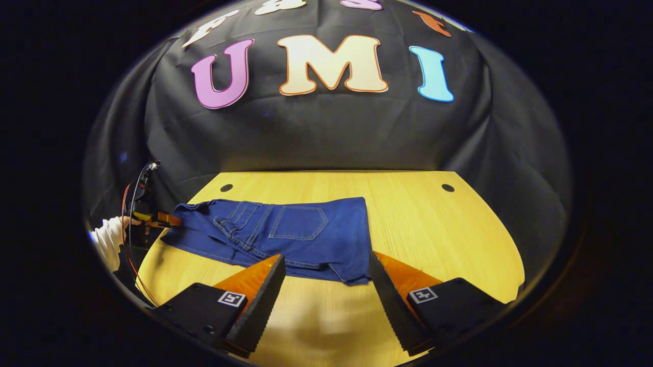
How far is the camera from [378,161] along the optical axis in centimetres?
58.3

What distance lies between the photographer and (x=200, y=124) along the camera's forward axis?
0.469 metres

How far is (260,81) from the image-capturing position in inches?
15.62

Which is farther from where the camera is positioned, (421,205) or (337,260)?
(421,205)

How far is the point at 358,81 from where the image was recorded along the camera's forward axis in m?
0.399

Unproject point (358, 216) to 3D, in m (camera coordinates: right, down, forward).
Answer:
(0.072, 0.076, 0.361)

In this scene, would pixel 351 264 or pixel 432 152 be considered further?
pixel 432 152

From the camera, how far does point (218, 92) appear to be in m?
0.407

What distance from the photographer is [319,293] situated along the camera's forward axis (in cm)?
21.7

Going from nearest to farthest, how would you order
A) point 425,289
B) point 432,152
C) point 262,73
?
point 425,289, point 262,73, point 432,152

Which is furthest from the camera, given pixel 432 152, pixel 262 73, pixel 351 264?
pixel 432 152

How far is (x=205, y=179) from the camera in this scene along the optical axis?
0.647 metres

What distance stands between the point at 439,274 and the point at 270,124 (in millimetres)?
669

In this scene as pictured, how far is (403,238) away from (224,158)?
71.9 cm

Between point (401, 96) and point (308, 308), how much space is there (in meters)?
0.655

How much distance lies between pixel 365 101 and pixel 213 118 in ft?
1.844

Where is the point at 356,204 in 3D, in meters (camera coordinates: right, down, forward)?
(0.072, 0.048, 0.399)

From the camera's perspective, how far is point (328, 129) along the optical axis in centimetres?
51.7

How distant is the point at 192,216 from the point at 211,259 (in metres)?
0.190

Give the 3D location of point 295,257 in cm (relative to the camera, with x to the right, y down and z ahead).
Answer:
(-6.1, 15.0, 27.7)

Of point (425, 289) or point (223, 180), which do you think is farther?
point (223, 180)

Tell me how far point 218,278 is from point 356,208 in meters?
0.366

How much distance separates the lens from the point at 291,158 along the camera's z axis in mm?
597
